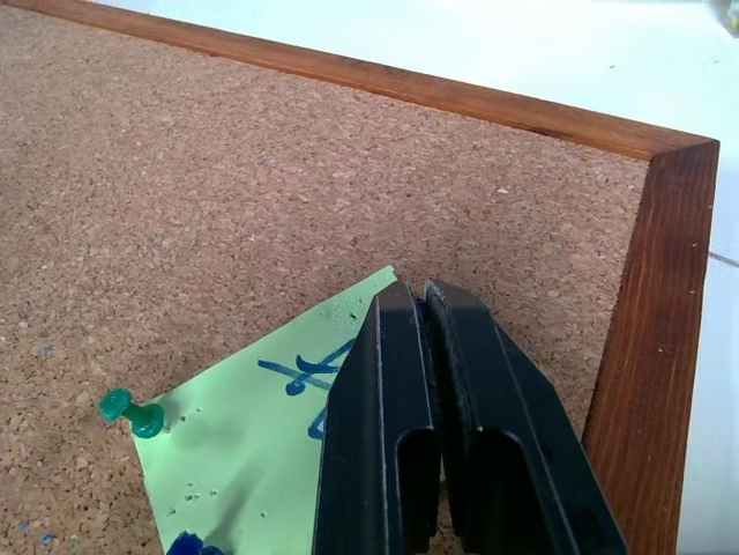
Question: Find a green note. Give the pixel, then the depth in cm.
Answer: (261, 446), 10.2 cm

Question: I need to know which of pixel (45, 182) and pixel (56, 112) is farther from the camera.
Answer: My answer is pixel (56, 112).

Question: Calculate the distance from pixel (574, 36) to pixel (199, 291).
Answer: It comes to 22.4 cm.

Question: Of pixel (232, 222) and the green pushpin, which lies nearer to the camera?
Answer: The green pushpin, I think.

